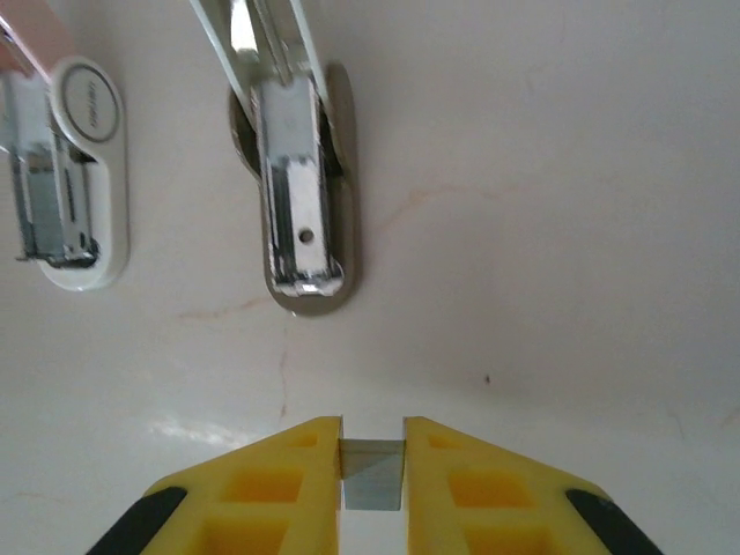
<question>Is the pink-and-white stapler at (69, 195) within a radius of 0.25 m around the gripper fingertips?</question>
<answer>yes</answer>
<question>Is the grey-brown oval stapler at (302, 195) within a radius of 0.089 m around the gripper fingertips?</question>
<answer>yes</answer>
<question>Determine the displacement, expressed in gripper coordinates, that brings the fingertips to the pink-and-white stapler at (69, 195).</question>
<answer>0.086 m to the left, 0.035 m up, 0.055 m forward</answer>
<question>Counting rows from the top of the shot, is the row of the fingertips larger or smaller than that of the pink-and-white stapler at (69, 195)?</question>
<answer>larger</answer>
